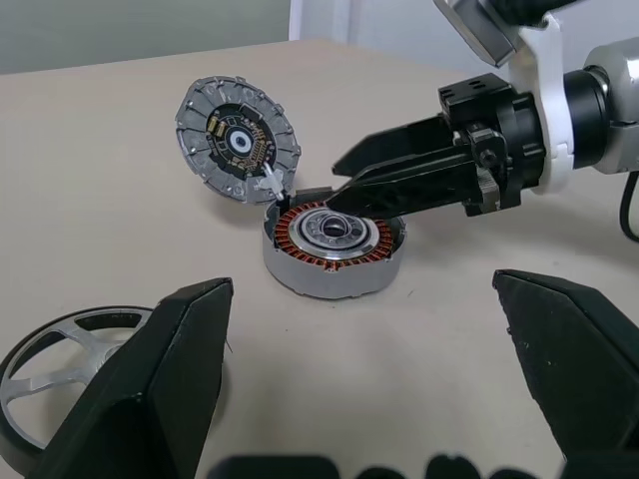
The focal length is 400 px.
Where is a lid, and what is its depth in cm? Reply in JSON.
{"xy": [236, 137], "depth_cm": 25.2}
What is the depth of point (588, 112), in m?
0.18
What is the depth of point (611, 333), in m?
0.07
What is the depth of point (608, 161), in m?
0.19
